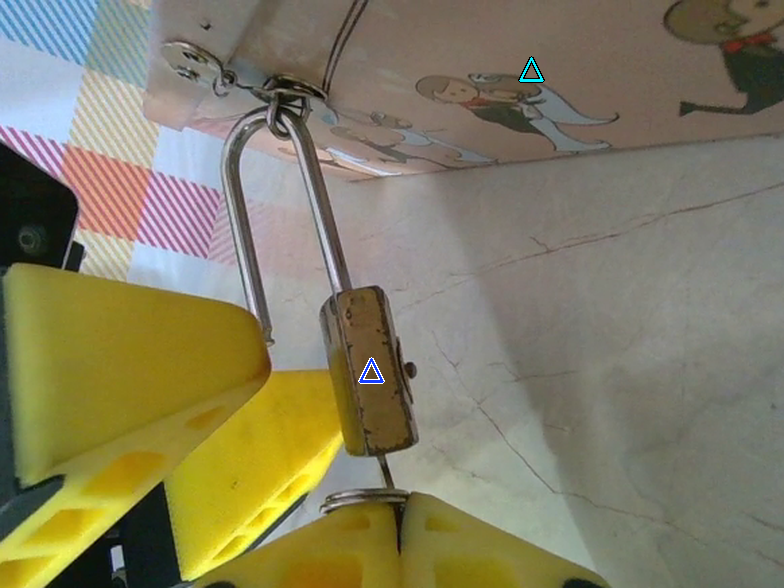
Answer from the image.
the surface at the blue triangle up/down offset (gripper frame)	1.0 inches up
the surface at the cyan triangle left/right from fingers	0.8 inches right
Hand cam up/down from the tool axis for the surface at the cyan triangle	Up
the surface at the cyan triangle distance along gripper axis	0.9 inches
